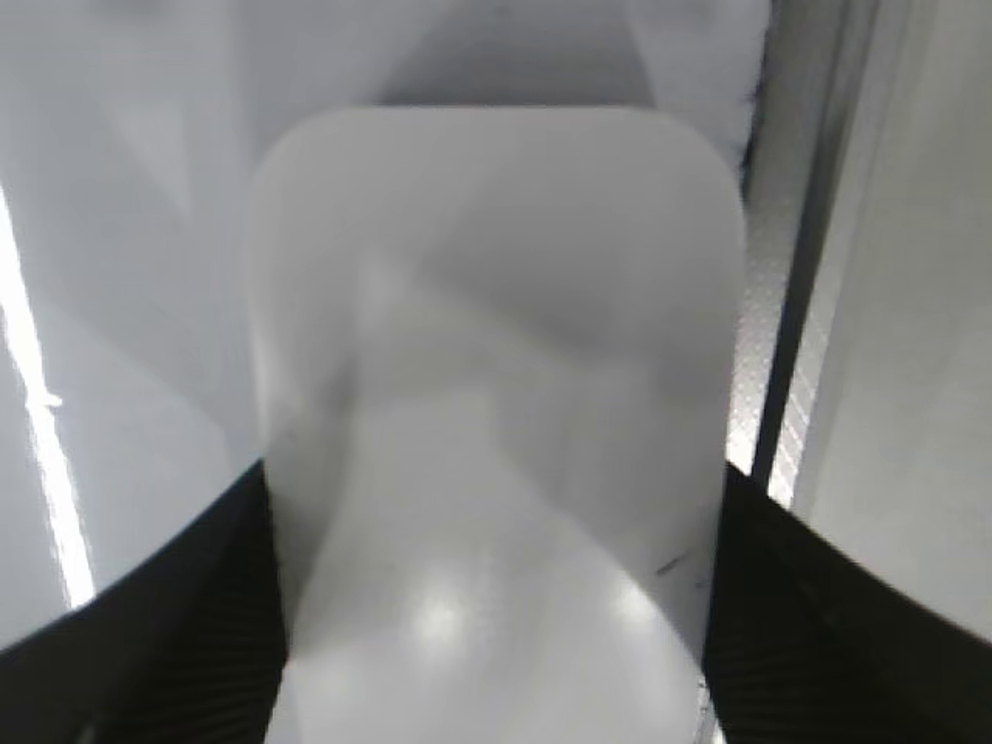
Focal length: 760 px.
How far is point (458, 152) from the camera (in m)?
0.09
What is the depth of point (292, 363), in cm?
9.3
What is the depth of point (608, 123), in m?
0.09
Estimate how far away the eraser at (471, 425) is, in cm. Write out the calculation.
Physical span ≈ 5.8 cm
Endpoints: (264, 425), (724, 425)
Apparent span = 724 - 264 = 460 px
Distance from the camera = focal length * physical span / apparent span = 760 * 5.8 / 460 = 9.6 cm
